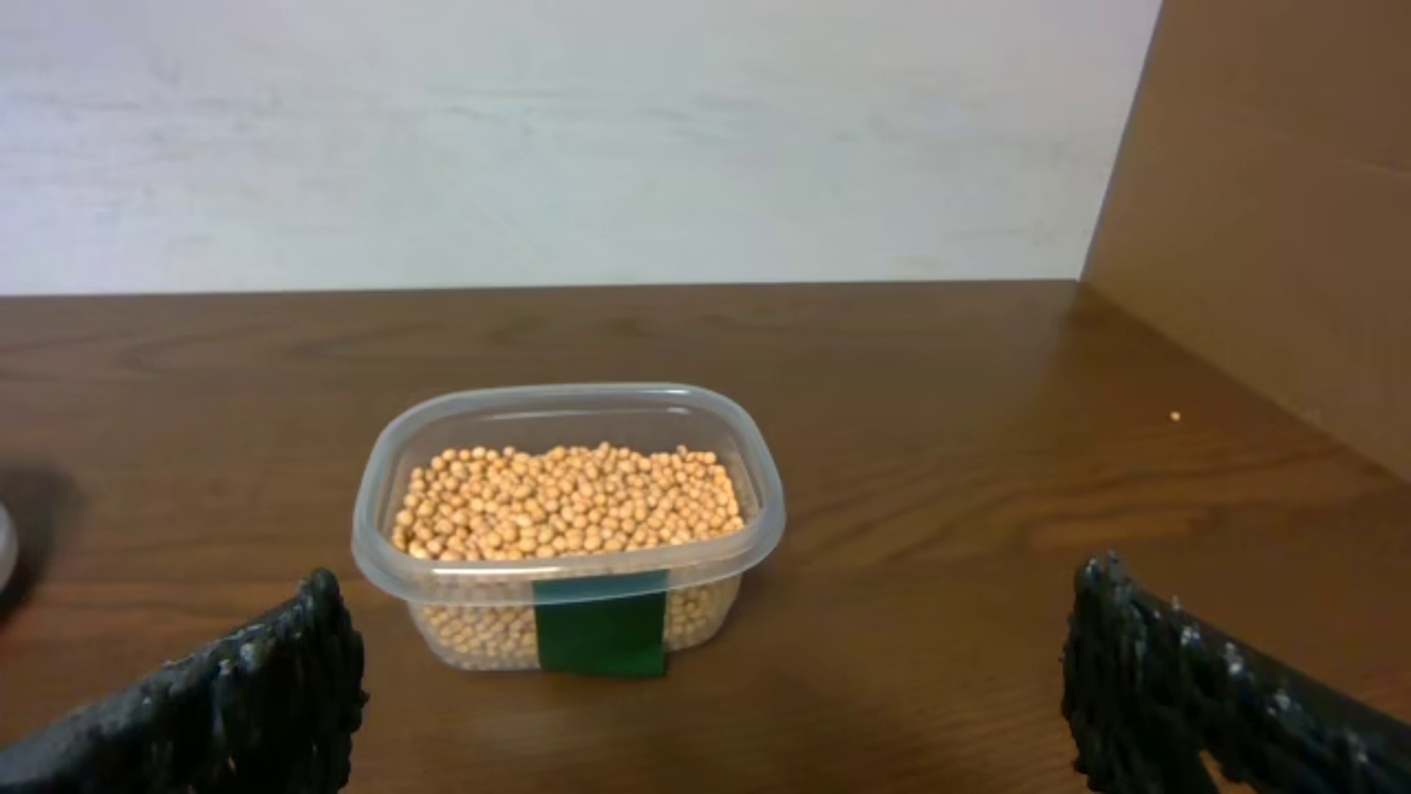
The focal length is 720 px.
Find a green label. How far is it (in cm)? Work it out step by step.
Pixel: (600, 636)
Endpoints: (536, 624), (662, 624)
Span in the image = 662 − 536 = 126 px
True span ≈ 4.5 cm
Depth = focal length × true span ÷ span in the image = 720 × 4.5 ÷ 126 = 25.7 cm
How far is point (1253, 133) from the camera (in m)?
0.520
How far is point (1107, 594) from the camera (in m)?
0.090
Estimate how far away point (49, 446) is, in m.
0.391
